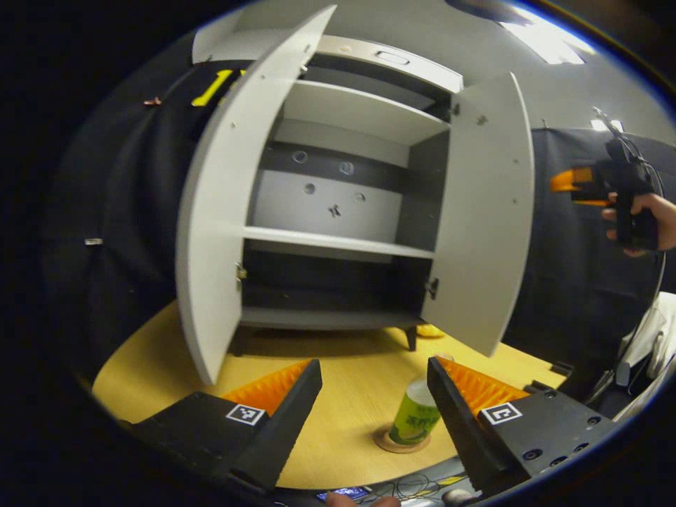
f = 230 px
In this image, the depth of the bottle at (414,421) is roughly 21 cm.
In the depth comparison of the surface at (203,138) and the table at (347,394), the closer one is the surface at (203,138).
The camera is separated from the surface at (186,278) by 19 cm.
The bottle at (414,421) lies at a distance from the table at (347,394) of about 22 cm.
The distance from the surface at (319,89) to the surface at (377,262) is 67 cm.
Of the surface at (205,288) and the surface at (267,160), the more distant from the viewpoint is the surface at (267,160).
